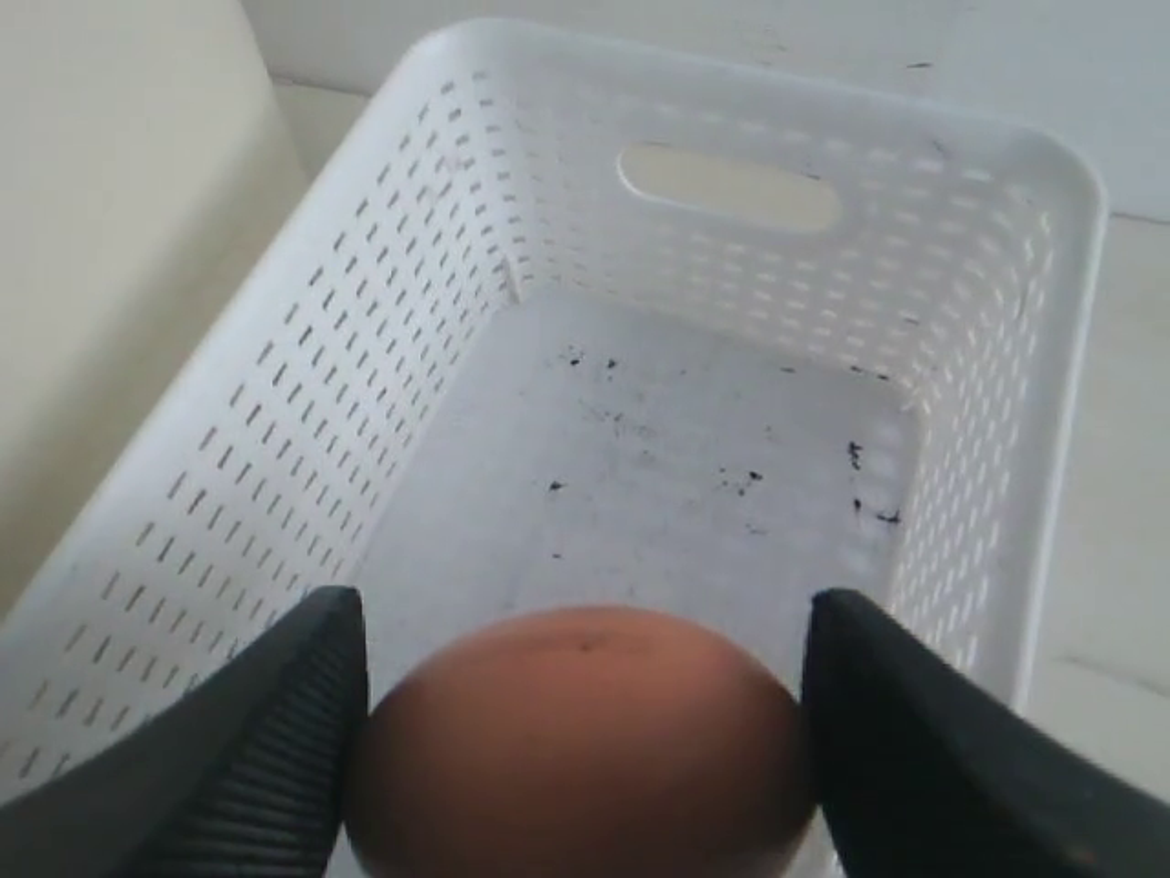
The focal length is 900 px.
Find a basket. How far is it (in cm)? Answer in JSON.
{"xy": [545, 357], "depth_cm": 26.4}
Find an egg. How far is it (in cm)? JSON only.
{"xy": [587, 741], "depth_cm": 9.3}
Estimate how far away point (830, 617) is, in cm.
10.8
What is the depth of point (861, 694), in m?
0.10
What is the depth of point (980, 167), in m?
0.18
